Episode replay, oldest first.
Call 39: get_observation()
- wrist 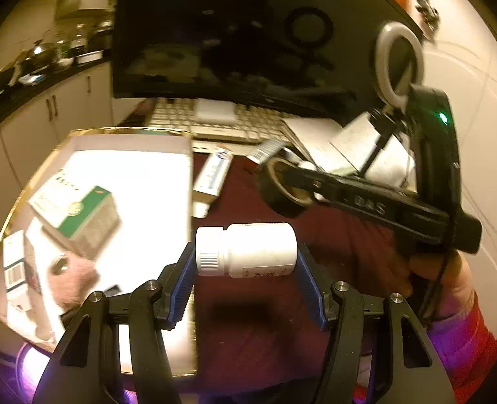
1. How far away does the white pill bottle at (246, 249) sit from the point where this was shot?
about 10.5 cm
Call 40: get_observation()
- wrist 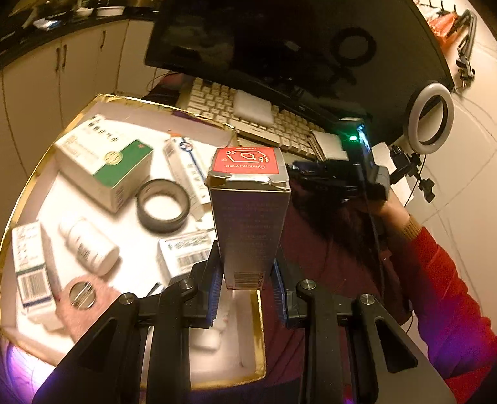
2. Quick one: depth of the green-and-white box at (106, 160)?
about 15.0 cm
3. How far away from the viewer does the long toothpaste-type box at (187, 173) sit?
about 22.6 cm
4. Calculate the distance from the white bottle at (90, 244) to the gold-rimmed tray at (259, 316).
about 14.7 cm
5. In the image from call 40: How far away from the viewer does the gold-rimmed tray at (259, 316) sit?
about 14.3 cm
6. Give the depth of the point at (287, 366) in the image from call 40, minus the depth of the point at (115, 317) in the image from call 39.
9.6 cm
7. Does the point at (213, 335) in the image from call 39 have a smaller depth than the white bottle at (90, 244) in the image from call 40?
no
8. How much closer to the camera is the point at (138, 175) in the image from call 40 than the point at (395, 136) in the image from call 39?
20.9 cm
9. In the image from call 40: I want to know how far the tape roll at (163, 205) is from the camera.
about 20.5 cm
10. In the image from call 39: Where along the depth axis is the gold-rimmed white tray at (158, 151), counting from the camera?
about 29.8 cm
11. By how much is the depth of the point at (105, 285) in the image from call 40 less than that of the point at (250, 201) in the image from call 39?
16.0 cm
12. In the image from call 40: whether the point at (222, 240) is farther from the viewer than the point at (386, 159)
no
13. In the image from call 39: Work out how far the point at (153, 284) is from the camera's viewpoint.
about 7.5 cm
